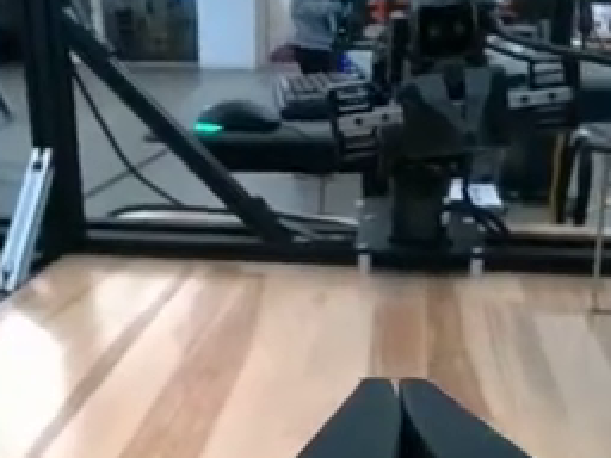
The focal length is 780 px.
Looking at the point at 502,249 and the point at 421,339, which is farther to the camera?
the point at 502,249

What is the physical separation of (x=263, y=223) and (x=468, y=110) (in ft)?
0.92

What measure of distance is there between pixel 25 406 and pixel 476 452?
1.531 ft

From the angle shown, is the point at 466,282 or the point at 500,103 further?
the point at 466,282

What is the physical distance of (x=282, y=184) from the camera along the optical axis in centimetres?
114.4

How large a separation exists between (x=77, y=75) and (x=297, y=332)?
0.36m

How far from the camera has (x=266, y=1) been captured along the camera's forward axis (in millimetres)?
4159

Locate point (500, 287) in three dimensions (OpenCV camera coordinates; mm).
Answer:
(178, 54, 704)

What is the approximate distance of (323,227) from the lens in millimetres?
828

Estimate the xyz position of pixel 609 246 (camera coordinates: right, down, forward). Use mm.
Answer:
(310, 19, 781)

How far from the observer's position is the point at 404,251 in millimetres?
740

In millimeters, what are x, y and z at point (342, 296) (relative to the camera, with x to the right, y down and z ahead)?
(33, 61, 683)

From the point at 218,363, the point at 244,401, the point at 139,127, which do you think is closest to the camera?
the point at 244,401

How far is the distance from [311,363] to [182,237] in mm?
284

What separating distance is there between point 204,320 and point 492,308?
242 mm

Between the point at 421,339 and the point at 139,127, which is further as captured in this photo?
the point at 139,127

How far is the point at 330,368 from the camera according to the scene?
0.55 metres

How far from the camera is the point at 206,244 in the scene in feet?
2.56

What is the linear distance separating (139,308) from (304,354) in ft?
0.54

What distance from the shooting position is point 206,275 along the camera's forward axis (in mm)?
732

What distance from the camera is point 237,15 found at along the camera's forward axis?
13.687 ft

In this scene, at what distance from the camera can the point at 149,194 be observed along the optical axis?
3.066 ft

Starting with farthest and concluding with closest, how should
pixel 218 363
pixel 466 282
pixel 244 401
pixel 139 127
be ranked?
pixel 139 127
pixel 466 282
pixel 218 363
pixel 244 401
